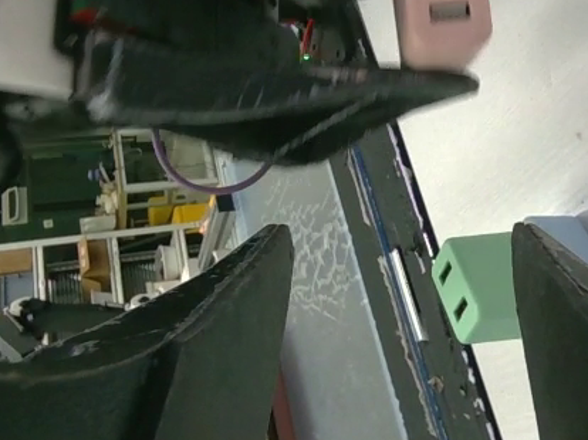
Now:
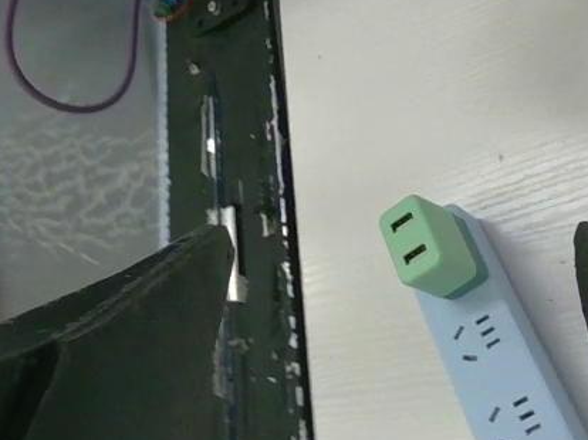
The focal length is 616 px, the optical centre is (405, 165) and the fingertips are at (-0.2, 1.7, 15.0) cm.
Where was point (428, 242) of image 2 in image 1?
[466, 294]
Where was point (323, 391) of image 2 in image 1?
[507, 427]
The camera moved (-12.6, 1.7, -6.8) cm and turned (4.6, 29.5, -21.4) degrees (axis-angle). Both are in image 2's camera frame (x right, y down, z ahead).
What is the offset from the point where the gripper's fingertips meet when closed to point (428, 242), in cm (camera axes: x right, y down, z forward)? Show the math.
In image 1: (466, 294)
Lens distortion: small
With the camera's turn undone = (466, 294) rotated by (-4.6, -29.5, 21.4) degrees = (66, 314)
Shift in x = 66 - 428 = -362 px
Pixels from centre = 66 - 405 = -339 px
Depth = (focal length * move right - pixels from centre * move ahead) / shift = (616 * (-12.6) - (-339) * (-6.8)) / (-362) = (-7761.6 - 2305.2) / (-362) = -10066.8 / (-362) = 27.8 cm
Right of the camera = (x - centre x) * depth / focal length = (428 - 405) * 27.8 / 616 = 1.0 cm
Down from the camera = (y - centre y) * depth / focal length = (242 - 165) * 27.8 / 616 = 3.5 cm
From the fingertips = (right, down, depth) - fingertips = (1.0, 3.5, 27.8) - (-0.2, 1.7, 15.0) = (1.2, 1.8, 12.8) cm
Would closing now pinch that exact spot? no
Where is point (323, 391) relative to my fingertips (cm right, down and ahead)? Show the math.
In image 1: (507, 427)
Lens distortion: small
With the camera's turn undone = (507, 427) rotated by (-4.6, -29.5, 21.4) degrees = (52, 474)
Shift in x = 52 - 323 = -271 px
Pixels from centre = 52 - 405 = -353 px
Depth = (focal length * move right - pixels from centre * move ahead) / shift = (616 * (-12.6) - (-353) * (-6.8)) / (-271) = (-7761.6 - 2400.4) / (-271) = -10162 / (-271) = 37.5 cm
Right of the camera = (x - centre x) * depth / focal length = (323 - 405) * 37.5 / 616 = -5.0 cm
Down from the camera = (y - centre y) * depth / focal length = (391 - 165) * 37.5 / 616 = 13.8 cm
From the fingertips = (right, down, depth) - fingertips = (-5.0, 13.8, 37.5) - (-0.2, 1.7, 15.0) = (-4.8, 12.1, 22.5) cm
Would closing now pinch that exact spot? no
